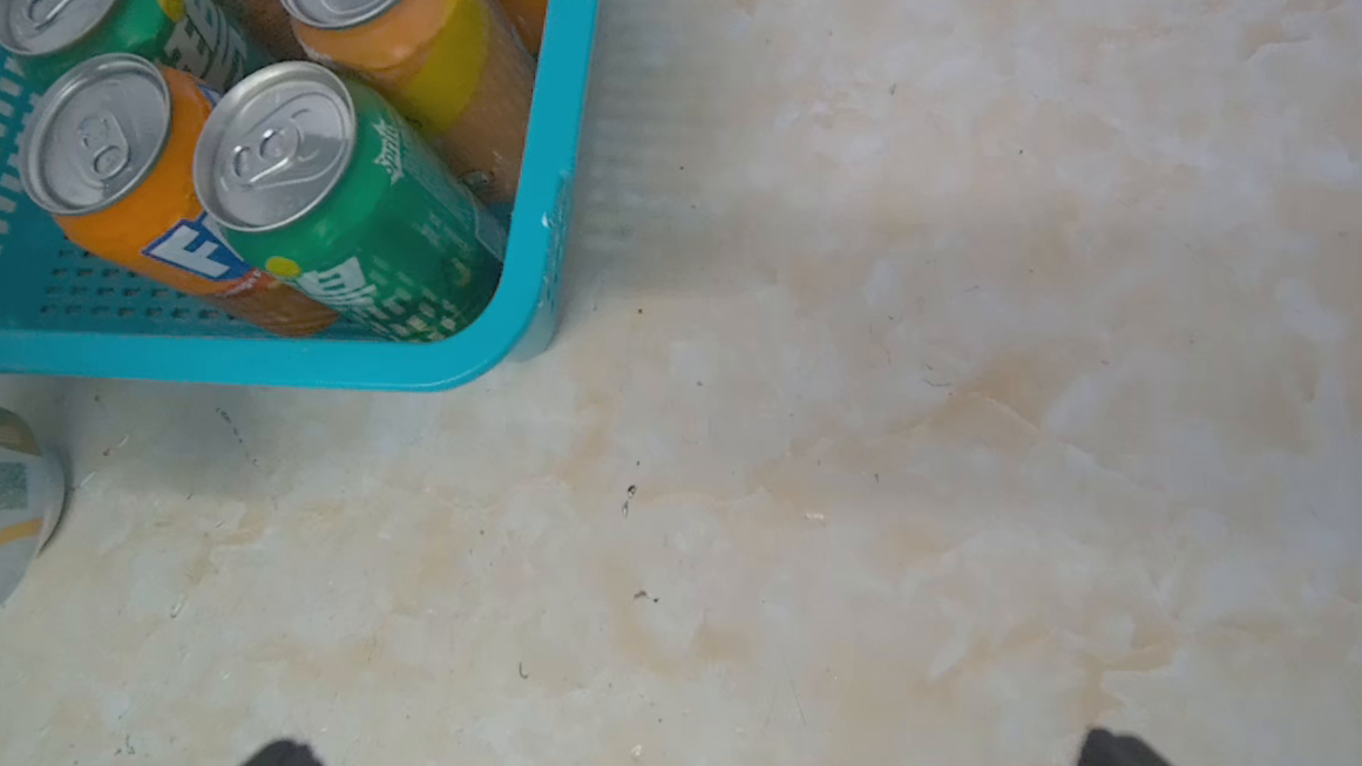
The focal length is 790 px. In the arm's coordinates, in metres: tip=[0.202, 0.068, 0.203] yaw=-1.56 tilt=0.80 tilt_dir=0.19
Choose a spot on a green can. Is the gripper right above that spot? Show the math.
Green can: pixel (332, 196)
Going straight down, the gripper lands at: (809, 641)
Gap right in the picture ≈ -0.128 m
Gap up in the picture ≈ 0.117 m
Picture right, in the arm's axes = (cos(yaw), sin(yaw)) = (cos(-1.56), sin(-1.56)) = (0.011, -1.000)
Picture up, in the arm's axes = (-sin(yaw), cos(yaw)) = (1.000, 0.011)
Move = gap right × picture right + gap up × picture up = -0.128 × (0.011, -1.000) + 0.117 × (1.000, 0.011) = (0.116, 0.129) m
Target = tip + move = (0.202, 0.068) + (0.116, 0.129) = (0.318, 0.197) m
Distance to move = √(0.116² + 0.129²) = 0.173 m
Lined up (within 0.02 m)? 0.173 ≥ 0.02, so no
